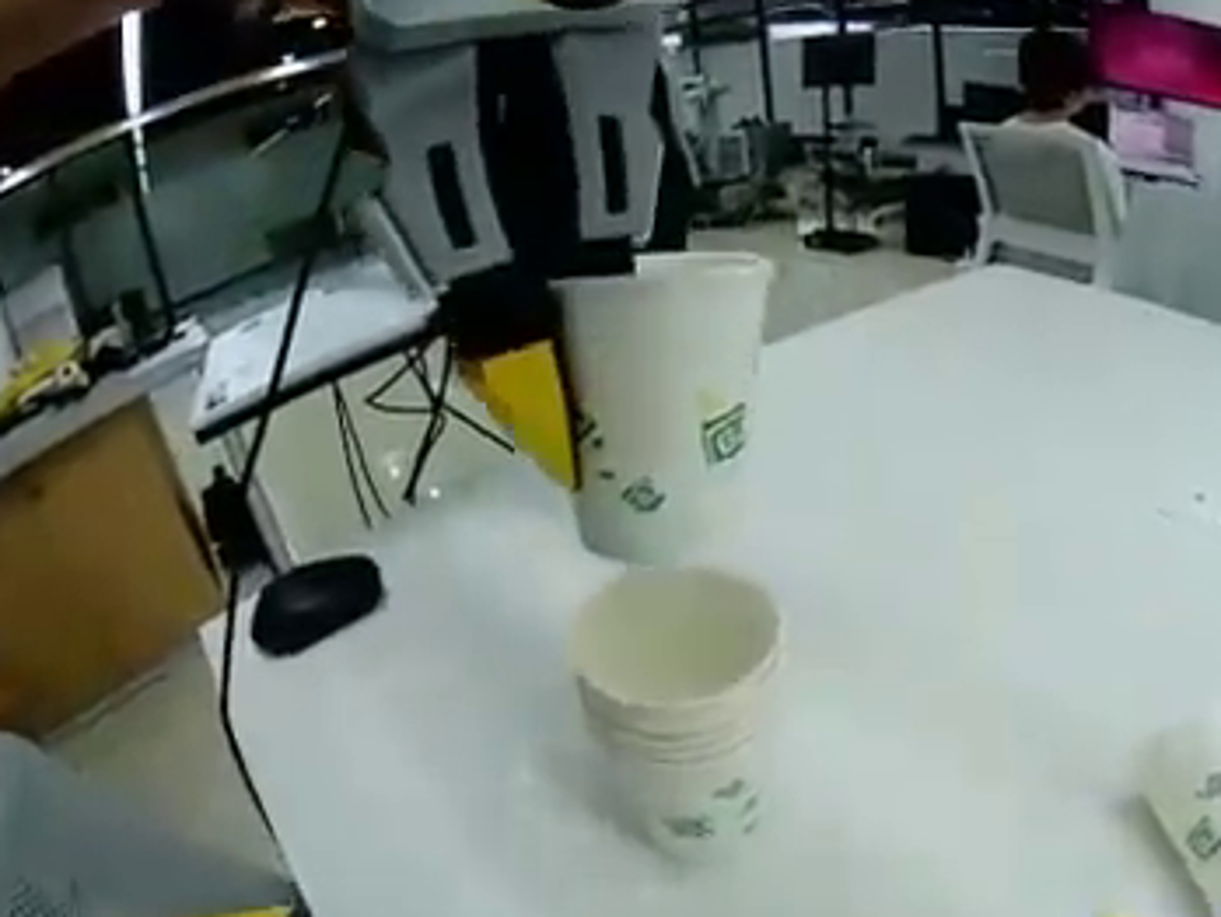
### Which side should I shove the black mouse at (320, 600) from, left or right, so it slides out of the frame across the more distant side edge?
left

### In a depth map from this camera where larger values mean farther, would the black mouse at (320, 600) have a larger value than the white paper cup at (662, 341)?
yes

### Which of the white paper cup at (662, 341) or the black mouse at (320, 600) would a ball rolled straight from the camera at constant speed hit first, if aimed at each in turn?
the white paper cup

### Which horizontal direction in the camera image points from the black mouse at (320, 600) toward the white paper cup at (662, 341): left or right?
right

